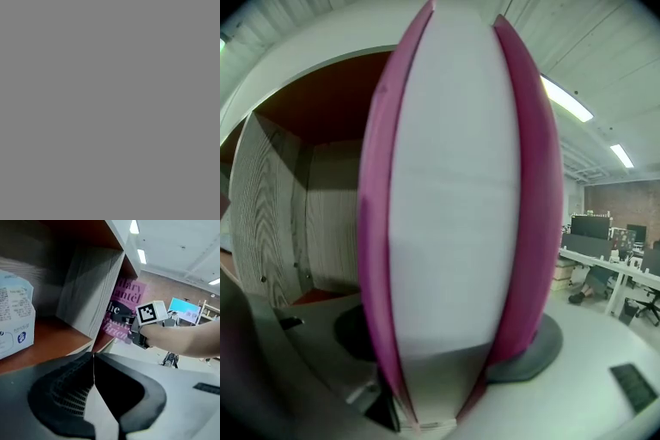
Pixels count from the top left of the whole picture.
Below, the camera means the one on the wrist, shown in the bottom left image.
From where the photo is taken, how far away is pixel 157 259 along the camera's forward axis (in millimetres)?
3555

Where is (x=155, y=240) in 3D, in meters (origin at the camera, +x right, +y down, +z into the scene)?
(1.359, -2.322, 2.339)

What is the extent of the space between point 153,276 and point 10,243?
17.336 feet

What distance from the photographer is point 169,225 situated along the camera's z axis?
157.4 centimetres

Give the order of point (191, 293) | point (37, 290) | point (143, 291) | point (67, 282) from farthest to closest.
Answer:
1. point (191, 293)
2. point (143, 291)
3. point (67, 282)
4. point (37, 290)

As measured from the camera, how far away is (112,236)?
13.7cm

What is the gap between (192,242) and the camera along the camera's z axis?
1851 mm

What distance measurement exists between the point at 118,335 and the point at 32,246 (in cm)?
41.6

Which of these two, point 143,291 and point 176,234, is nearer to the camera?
point 143,291

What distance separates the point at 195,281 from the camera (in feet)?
13.030

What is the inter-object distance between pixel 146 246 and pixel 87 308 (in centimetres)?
386.3

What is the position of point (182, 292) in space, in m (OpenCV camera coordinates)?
(3.142, -1.429, 4.252)

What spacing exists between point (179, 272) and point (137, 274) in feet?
15.513

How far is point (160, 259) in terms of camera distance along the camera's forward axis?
3463 mm

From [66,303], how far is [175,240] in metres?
3.252

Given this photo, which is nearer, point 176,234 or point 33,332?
point 33,332

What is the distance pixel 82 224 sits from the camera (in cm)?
11.3

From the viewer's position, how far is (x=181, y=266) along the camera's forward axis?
11.068ft

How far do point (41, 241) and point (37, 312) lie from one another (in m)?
0.157

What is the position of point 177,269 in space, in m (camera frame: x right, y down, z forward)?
(2.728, -2.186, 3.672)

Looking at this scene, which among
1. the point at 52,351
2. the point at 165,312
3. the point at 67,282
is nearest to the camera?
the point at 52,351

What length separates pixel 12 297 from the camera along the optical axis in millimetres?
100
